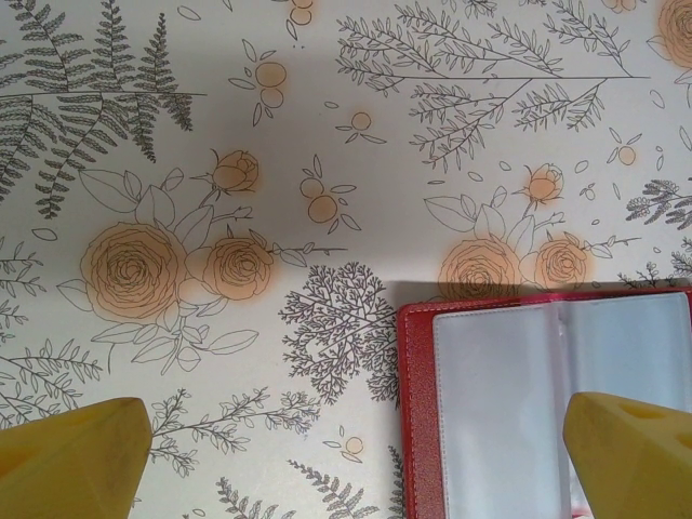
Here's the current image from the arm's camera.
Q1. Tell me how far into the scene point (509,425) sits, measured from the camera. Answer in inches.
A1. approx. 7.5 in

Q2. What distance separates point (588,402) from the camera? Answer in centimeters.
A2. approx. 8.9 cm

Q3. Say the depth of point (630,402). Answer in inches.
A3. approx. 3.4 in

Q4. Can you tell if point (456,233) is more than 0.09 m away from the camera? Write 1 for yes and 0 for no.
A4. 1

